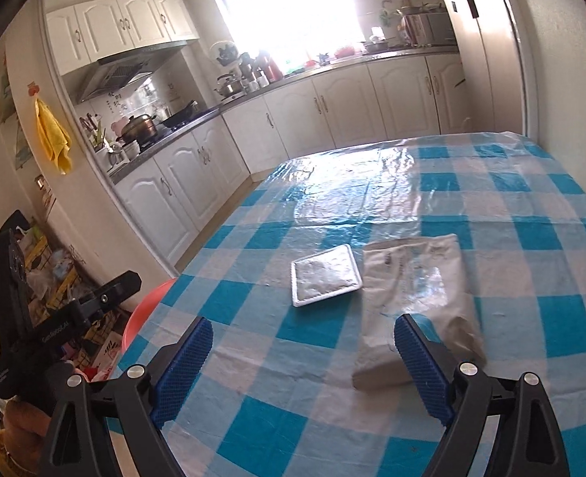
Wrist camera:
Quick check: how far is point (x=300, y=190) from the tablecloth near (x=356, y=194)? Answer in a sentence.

Measured in 3D, the distance from point (x=300, y=190) to the tablecloth near (x=356, y=194) is 10.8 centimeters.

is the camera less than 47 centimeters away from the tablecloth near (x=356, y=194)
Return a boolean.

True

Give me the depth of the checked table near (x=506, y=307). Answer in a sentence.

In camera coordinates, the checked table near (x=506, y=307) has a depth of 13.4 centimeters.

